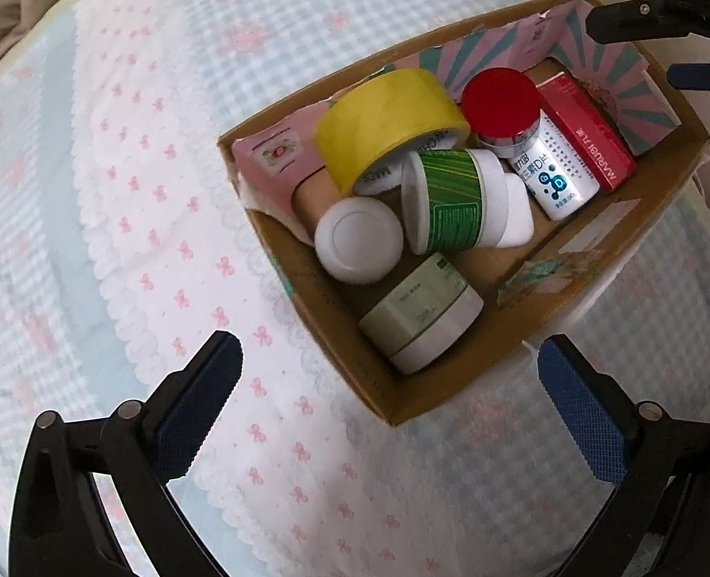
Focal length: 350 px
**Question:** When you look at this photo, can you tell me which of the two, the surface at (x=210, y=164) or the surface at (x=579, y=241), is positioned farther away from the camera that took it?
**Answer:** surface at (x=210, y=164)

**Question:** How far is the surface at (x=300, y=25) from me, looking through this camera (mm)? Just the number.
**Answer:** 261

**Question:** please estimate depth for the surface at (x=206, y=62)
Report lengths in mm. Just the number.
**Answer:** 264

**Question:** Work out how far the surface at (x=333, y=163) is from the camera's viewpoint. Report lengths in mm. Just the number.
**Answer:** 198

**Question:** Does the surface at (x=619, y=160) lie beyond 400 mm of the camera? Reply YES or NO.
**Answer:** NO

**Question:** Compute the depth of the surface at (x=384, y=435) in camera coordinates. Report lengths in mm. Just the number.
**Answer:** 236

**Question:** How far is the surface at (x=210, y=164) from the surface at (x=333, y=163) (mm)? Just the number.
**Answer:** 126

